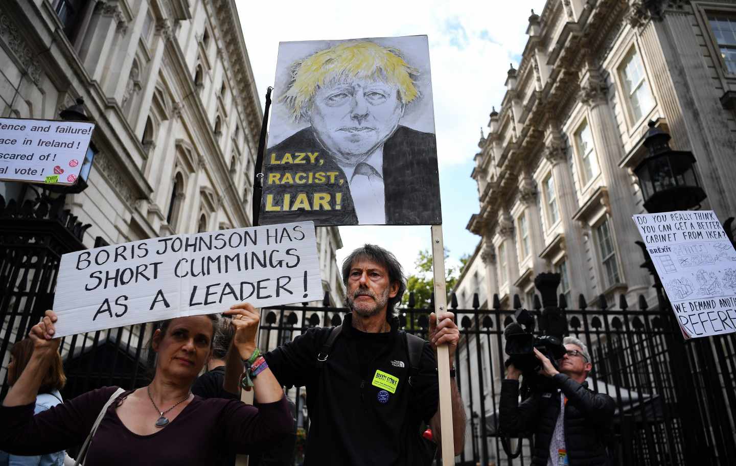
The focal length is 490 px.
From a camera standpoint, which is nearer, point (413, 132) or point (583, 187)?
point (413, 132)

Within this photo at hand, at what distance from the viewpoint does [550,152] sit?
69.7ft

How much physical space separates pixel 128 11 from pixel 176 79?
15.5 ft

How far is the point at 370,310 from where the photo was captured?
105 inches

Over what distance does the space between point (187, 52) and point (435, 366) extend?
20648mm

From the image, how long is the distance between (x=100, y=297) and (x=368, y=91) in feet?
6.58

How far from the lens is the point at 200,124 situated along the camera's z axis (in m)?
21.6

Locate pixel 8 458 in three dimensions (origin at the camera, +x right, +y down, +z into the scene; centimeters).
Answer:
(-239, 150, 329)

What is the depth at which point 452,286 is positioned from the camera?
160 feet

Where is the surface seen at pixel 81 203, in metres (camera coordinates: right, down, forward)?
(-6.61, -0.69, 11.39)

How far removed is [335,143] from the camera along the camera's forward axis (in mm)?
3139

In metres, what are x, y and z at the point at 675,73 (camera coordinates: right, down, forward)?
(8.43, -4.38, 13.55)

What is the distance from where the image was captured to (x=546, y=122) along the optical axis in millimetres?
22016

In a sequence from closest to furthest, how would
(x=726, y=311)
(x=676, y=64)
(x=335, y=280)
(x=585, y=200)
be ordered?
(x=726, y=311)
(x=676, y=64)
(x=585, y=200)
(x=335, y=280)

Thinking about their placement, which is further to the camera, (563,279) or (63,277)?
(563,279)

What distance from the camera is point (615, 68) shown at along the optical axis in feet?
55.2

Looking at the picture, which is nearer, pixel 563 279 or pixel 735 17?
pixel 735 17

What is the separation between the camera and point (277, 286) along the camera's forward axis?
2498mm

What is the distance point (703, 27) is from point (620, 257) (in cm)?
707

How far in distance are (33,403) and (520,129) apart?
27974 mm

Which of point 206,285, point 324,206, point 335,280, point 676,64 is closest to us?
point 206,285

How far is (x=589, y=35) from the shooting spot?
18.0 metres

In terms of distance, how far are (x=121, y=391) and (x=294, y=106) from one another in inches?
76.8
